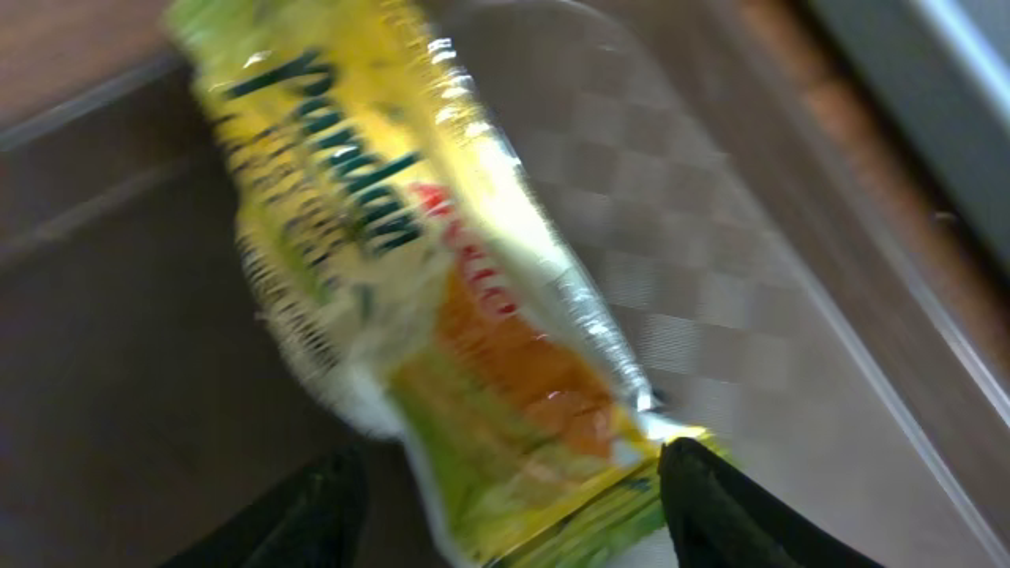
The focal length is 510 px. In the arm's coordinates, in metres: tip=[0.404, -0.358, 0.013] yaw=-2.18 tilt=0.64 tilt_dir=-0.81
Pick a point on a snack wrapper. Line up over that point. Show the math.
Snack wrapper: pixel (426, 300)
Where the gripper would land: (503, 465)
Offset right in the image ≈ -0.016 m
Offset up in the image ≈ 0.029 m
Image right, in the arm's axes = (cos(yaw), sin(yaw)) = (cos(-2.18), sin(-2.18)) = (-0.572, -0.820)
Image up, in the arm's axes = (-sin(yaw), cos(yaw)) = (0.820, -0.572)
Move = offset right · image right + offset up · image up = -0.016 · (-0.572, -0.820) + 0.029 · (0.820, -0.572) = (0.033, -0.003) m
Target = tip + move = (0.404, -0.358) + (0.033, -0.003) = (0.437, -0.361) m
Distance to move = √(0.033² + (-0.003)²) = 0.033 m
Lined up to begin with (within 0.02 m)? 0.033 ≥ 0.02, so no
